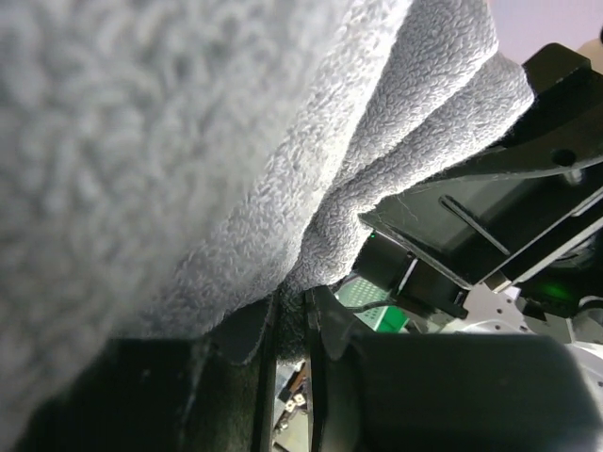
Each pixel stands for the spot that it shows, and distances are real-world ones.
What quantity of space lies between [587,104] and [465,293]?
305 mm

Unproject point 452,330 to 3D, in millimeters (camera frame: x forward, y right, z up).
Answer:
(430, 175, -120)

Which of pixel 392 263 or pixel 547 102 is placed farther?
pixel 392 263

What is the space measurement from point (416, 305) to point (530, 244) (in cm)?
28.4

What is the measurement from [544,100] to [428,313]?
12.48 inches

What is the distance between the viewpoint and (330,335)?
0.08 meters

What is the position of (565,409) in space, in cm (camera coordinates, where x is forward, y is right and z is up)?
(3.0, 2.2, -1.5)

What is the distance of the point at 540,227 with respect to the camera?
5.95 inches

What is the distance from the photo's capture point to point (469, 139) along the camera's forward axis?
0.13 m

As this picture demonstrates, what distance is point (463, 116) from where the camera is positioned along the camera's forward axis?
12.0 centimetres

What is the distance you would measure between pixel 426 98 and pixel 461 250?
0.08m

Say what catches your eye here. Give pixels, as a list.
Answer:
- grey towel (217, 140)

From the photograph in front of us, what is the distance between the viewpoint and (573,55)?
0.525 feet

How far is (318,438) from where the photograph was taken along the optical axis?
0.07 metres

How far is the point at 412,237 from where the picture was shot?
0.504ft

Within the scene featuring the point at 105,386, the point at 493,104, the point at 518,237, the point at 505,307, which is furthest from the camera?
the point at 505,307

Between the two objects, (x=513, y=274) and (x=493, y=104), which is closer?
(x=493, y=104)

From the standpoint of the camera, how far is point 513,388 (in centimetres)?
3.1
